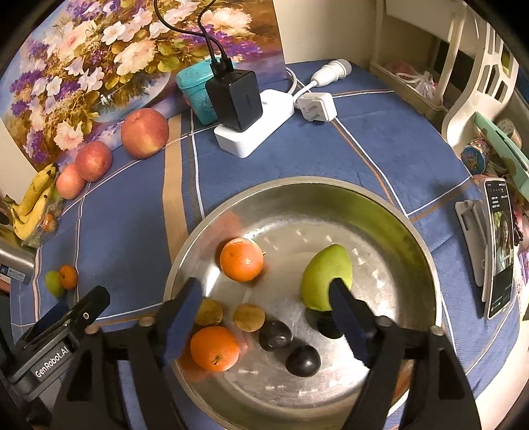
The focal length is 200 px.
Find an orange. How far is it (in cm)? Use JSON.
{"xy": [241, 260], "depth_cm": 15.7}
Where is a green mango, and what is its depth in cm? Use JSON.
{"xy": [322, 275], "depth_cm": 13.8}
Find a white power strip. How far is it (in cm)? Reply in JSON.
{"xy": [255, 129], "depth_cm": 22.0}
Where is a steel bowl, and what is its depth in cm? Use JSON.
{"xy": [426, 261], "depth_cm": 12.9}
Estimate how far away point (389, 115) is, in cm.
24.4
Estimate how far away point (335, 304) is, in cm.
9.0
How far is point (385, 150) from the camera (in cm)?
21.6
